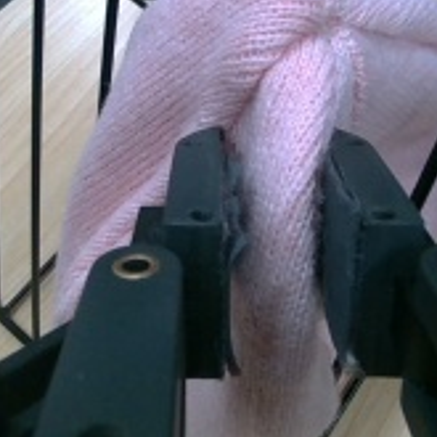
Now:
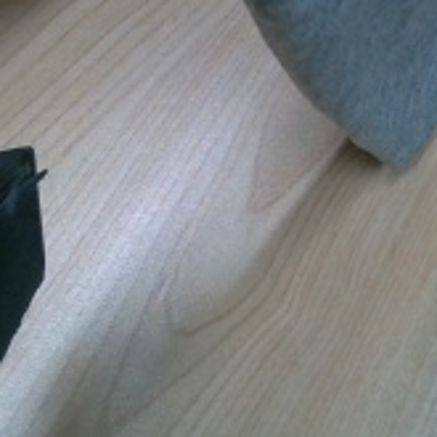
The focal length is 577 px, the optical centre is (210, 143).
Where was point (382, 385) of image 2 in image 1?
out of view
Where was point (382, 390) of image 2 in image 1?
out of view
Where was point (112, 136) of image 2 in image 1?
out of view
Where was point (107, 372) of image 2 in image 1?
out of view
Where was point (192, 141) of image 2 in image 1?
out of view
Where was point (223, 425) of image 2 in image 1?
out of view
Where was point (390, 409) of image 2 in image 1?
out of view
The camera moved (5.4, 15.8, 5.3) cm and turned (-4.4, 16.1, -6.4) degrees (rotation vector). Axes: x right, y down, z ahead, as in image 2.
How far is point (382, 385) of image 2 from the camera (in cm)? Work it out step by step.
Match in image 1: out of view, so can't triangulate
Depth by eye ≈ 15.3 cm
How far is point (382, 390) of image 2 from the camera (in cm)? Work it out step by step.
Match in image 1: out of view, so can't triangulate
Depth by eye ≈ 15.3 cm
